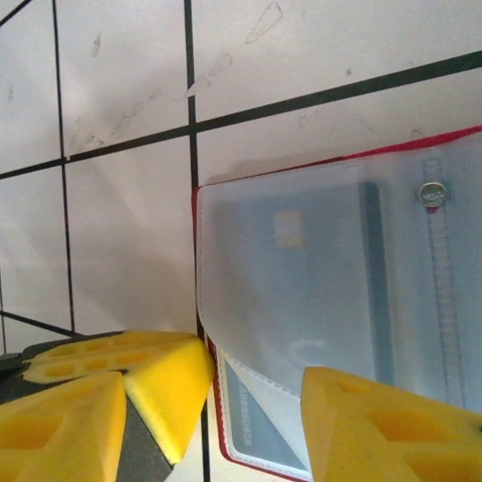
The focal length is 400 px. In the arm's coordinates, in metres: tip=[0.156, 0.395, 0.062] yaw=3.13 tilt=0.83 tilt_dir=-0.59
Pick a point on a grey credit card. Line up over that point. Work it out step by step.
Grey credit card: at (293, 261)
Spot straight below the gripper: (292, 353)
Offset right in the image ≈ 0.001 m
Offset up in the image ≈ 0.028 m
Image right, in the arm's axes = (cos(yaw), sin(yaw)) = (cos(3.13), sin(3.13)) = (-1.000, 0.012)
Image up, in the arm's axes = (-sin(yaw), cos(yaw)) = (-0.012, -1.000)
Move = offset right × image right + offset up × image up = 0.001 × (-1.000, 0.012) + 0.028 × (-0.012, -1.000) = (-0.001, -0.028) m
Target = tip + move = (0.156, 0.395) + (-0.001, -0.028) = (0.155, 0.367) m
Length of the move = √((-0.001)² + (-0.028)²) = 0.028 m
Lined up already (within 0.02 m)? 0.028 ≥ 0.02, so no
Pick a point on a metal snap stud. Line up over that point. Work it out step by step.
Metal snap stud: at (431, 194)
Spot straight below the gripper: (292, 353)
Offset right in the image ≈ 0.035 m
Offset up in the image ≈ 0.046 m
Image right, in the arm's axes = (cos(yaw), sin(yaw)) = (cos(3.13), sin(3.13)) = (-1.000, 0.012)
Image up, in the arm's axes = (-sin(yaw), cos(yaw)) = (-0.012, -1.000)
Move = offset right × image right + offset up × image up = 0.035 × (-1.000, 0.012) + 0.046 × (-0.012, -1.000) = (-0.036, -0.046) m
Target = tip + move = (0.156, 0.395) + (-0.036, -0.046) = (0.120, 0.349) m
Length of the move = √((-0.036)² + (-0.046)²) = 0.058 m
Lined up already (within 0.02 m)? 0.058 ≥ 0.02, so no
